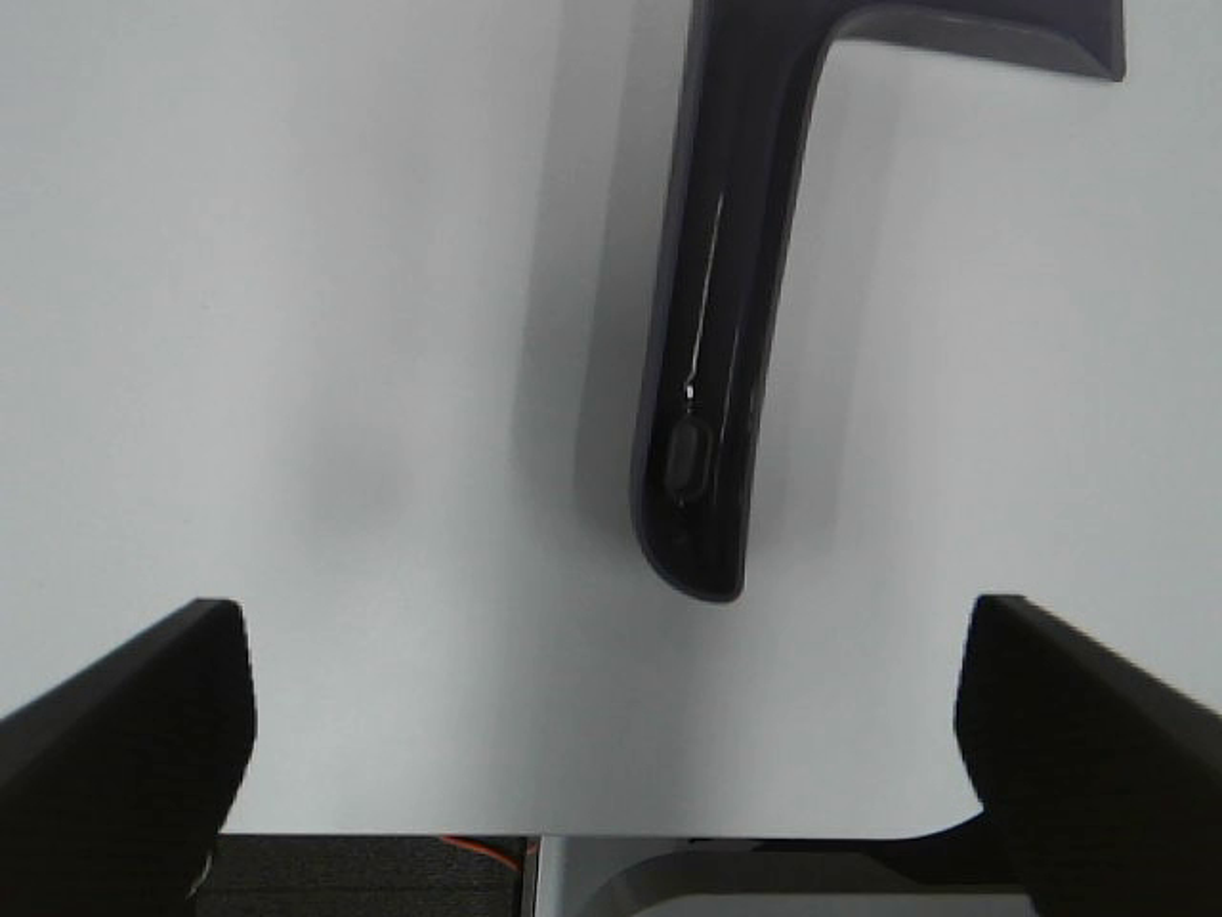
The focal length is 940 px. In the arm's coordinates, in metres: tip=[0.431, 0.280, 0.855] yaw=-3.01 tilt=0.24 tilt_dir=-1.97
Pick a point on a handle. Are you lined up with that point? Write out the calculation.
Handle: pixel (757, 52)
Where the gripper would land: (538, 465)
Offset right in the picture ≈ 0.053 m
Offset up in the picture ≈ 0.103 m
Picture right, in the arm's axes = (cos(yaw), sin(yaw)) = (cos(-3.01), sin(-3.01)) = (-0.991, -0.131)
Picture up, in the arm's axes = (-sin(yaw), cos(yaw)) = (0.131, -0.991)
Move = offset right * picture right + offset up * picture up = 0.053 * (-0.991, -0.131) + 0.103 * (0.131, -0.991) = (-0.039, -0.109) m
Goal = tip + move = (0.431, 0.280) + (-0.039, -0.109) = (0.392, 0.171) m
Length of the move = sqrt((-0.039)^2 + (-0.109)^2) = 0.116 m
Lined up (within 0.02 m)? 0.116 >= 0.02, so no
